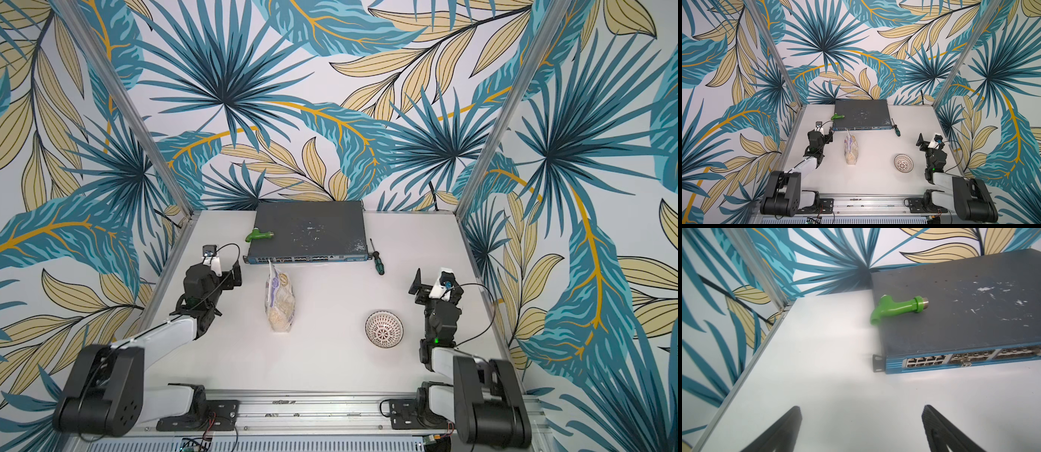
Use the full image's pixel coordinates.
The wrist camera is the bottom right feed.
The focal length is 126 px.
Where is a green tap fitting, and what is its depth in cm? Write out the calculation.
Pixel: (895, 309)
Endpoints: (872, 312), (922, 297)
Span in the image = √((922 - 872)² + (312 - 297)²) = 52 px
Physical span ≈ 9.0 cm
Distance from the camera = focal length · physical span / span in the image = 126 · 9.0 / 52 = 21.8 cm
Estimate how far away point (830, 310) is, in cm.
35.7
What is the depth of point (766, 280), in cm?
38.6
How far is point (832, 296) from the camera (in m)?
0.402
